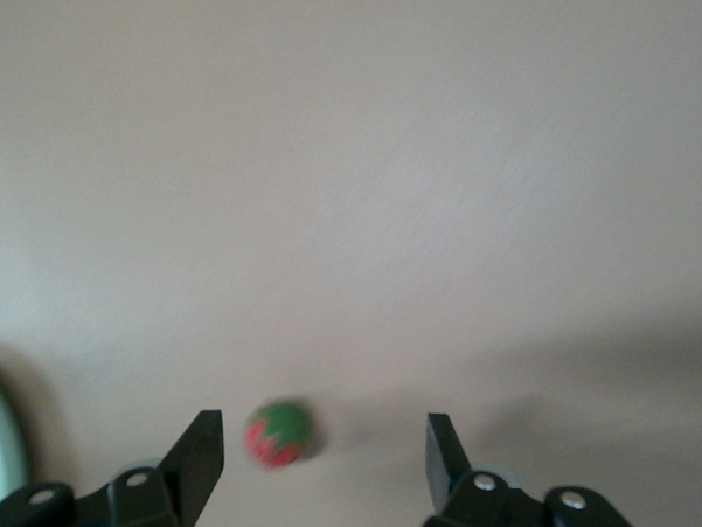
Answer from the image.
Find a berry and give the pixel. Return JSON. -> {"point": [279, 435]}
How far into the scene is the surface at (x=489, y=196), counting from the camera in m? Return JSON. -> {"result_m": 0.201}
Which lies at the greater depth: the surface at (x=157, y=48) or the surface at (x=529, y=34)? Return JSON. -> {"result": "surface at (x=157, y=48)"}
